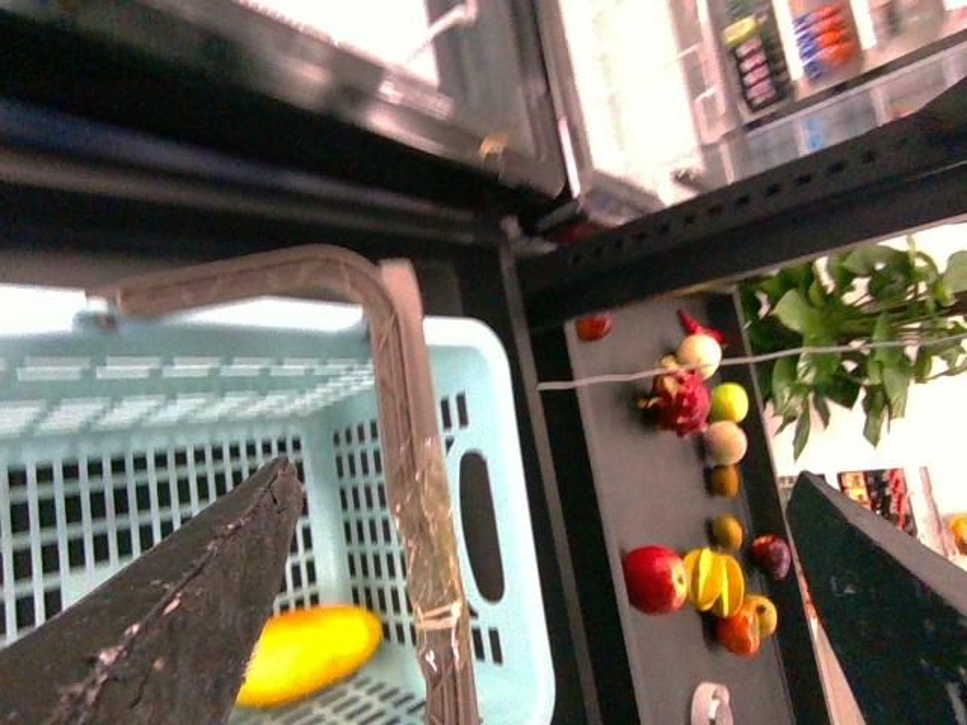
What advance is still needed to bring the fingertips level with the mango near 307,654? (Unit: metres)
0.190 m
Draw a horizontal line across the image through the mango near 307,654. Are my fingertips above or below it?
above
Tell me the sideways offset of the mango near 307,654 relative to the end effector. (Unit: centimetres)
left: 13.3 cm
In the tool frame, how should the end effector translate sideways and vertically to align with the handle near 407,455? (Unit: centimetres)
left: 3.4 cm, down: 5.4 cm
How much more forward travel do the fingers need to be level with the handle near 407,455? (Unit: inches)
3.2 in
